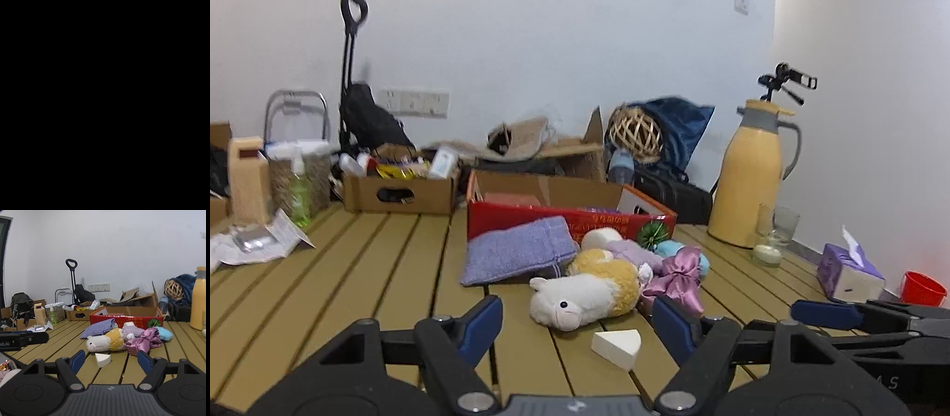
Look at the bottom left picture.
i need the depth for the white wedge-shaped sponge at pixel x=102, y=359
28.2 cm.
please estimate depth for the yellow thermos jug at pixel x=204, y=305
39.1 cm.
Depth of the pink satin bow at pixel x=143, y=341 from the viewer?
31.3 cm.
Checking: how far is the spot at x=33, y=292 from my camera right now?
165.4 cm.
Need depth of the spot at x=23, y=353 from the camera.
35.6 cm.
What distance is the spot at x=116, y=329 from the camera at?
38.2 cm.
